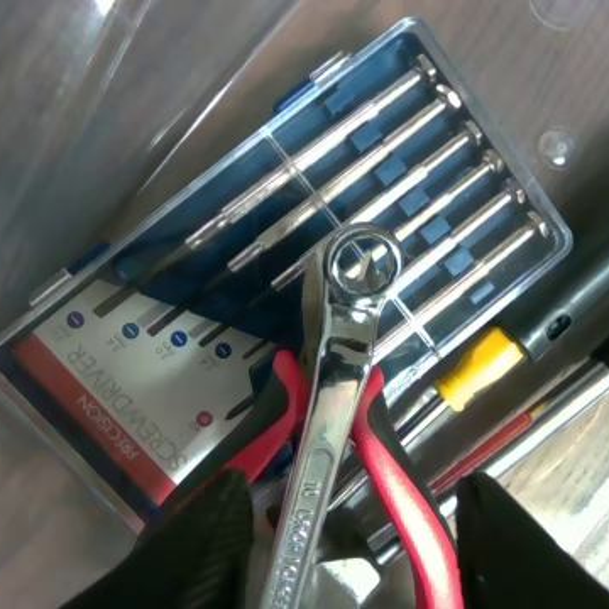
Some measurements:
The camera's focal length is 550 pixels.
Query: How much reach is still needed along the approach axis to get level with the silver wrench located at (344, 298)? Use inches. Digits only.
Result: 1.1
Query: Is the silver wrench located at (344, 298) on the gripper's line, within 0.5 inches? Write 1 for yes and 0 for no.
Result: 0
